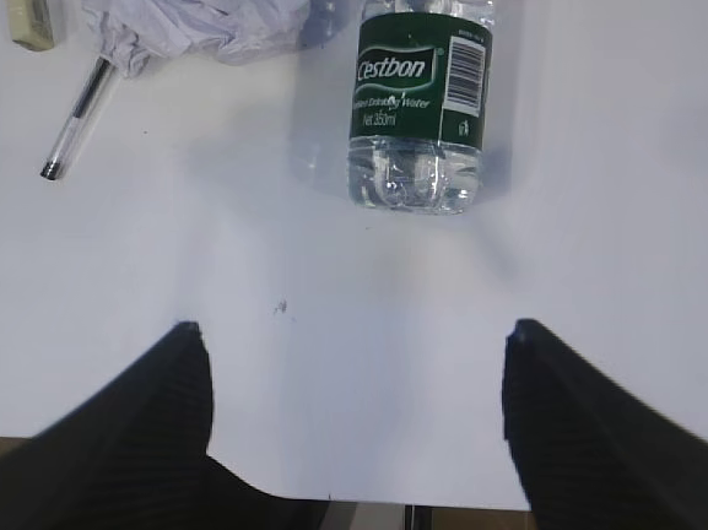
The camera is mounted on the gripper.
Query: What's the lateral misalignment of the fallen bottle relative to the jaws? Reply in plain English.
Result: For the fallen bottle: 32 mm to the right.
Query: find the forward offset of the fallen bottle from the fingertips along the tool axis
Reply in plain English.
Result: 156 mm more.
